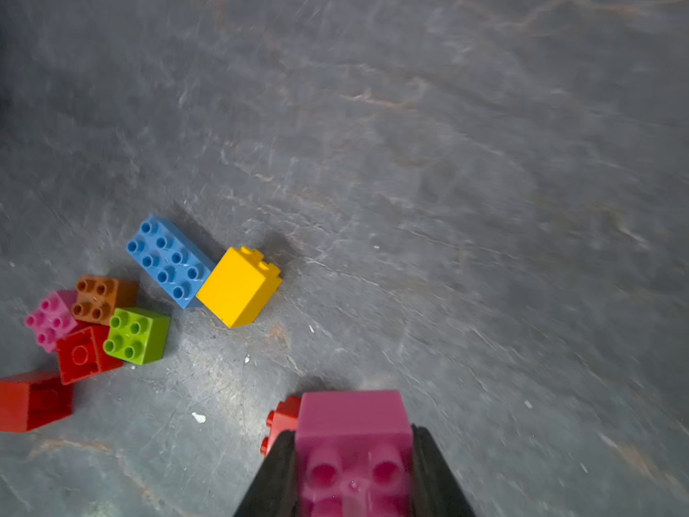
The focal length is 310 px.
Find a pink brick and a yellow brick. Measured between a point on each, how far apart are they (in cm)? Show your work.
Pink brick: at (50, 320), depth ≈ 22.8 cm
Yellow brick: at (236, 291), depth ≈ 19.7 cm
Offset in the image plane ≈ 15.2 cm
Depth offset = 22.8 − 19.7 = 3.1 cm
Total distance = √(offset in the image plane² + depth offset²) = √(15.2² + 3.1²) = 15.5 cm
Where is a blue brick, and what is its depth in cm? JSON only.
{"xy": [160, 248], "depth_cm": 21.5}
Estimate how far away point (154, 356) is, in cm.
22.7
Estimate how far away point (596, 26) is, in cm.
20.9
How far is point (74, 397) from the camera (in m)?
0.24
